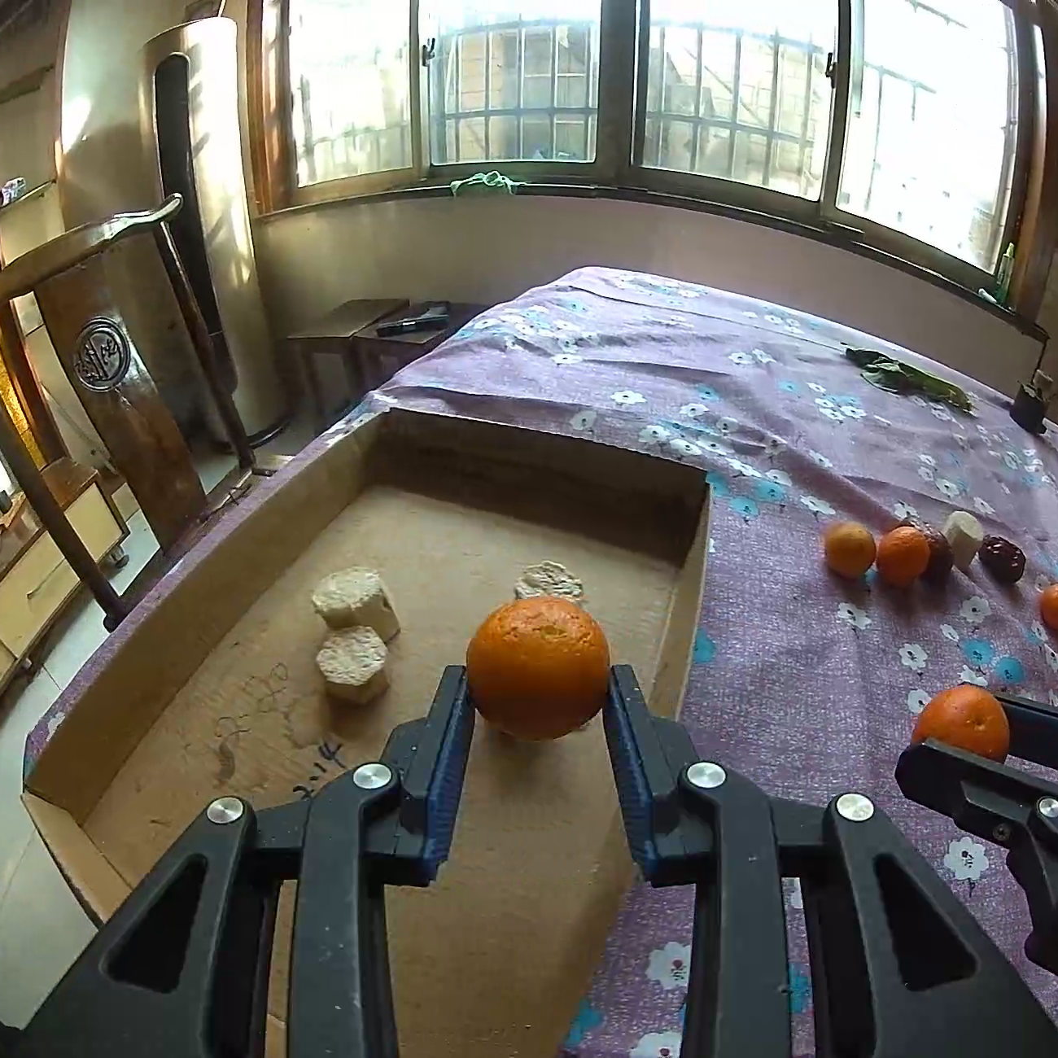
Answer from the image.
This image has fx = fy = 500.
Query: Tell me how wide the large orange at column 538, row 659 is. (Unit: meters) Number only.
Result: 0.032
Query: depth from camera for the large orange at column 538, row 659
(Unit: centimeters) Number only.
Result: 10.5
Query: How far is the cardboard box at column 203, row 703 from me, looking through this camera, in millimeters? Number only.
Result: 178
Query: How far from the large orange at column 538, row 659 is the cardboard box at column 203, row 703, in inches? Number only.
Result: 6.7
